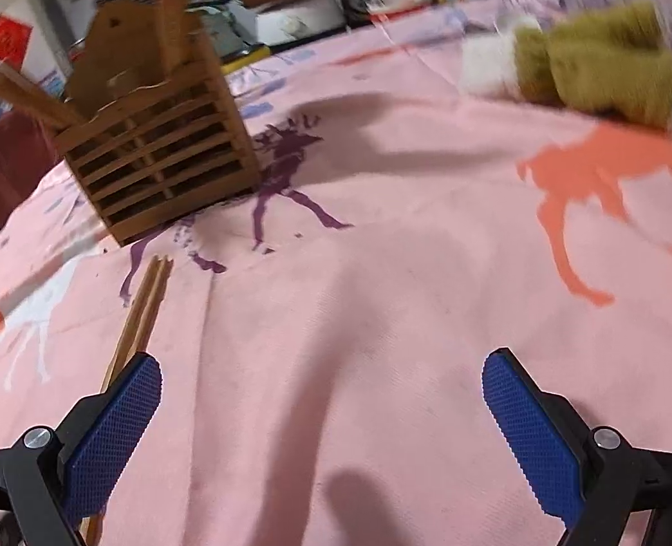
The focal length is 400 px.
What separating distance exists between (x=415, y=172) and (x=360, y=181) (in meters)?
0.038

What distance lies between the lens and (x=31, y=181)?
1.525m

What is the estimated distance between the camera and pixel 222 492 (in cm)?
13.4

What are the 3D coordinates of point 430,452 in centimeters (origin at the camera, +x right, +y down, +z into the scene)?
(3.4, 6.4, 12.8)

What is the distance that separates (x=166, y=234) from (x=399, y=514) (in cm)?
25.8

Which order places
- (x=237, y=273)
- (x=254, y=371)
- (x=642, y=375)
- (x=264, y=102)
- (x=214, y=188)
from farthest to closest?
1. (x=264, y=102)
2. (x=214, y=188)
3. (x=237, y=273)
4. (x=254, y=371)
5. (x=642, y=375)

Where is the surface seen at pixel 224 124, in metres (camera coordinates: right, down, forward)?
(-0.082, -0.109, 0.271)

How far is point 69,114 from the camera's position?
0.239 metres

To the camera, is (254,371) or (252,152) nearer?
(254,371)

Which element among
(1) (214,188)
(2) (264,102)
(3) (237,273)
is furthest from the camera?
(2) (264,102)

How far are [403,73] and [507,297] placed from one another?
13.55 inches

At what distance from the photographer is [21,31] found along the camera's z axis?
150.5cm

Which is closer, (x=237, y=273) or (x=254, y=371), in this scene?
(x=254, y=371)

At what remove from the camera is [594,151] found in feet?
0.672

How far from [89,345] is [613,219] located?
325mm

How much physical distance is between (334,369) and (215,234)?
153 millimetres

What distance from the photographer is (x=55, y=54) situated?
1.691 metres

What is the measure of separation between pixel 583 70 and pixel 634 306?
17.8 centimetres

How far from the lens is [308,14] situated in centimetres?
76.4

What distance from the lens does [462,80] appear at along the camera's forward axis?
0.958ft

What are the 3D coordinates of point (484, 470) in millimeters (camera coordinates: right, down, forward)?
(51, 68, 117)

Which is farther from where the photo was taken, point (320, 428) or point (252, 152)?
point (252, 152)

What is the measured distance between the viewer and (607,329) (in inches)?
5.28
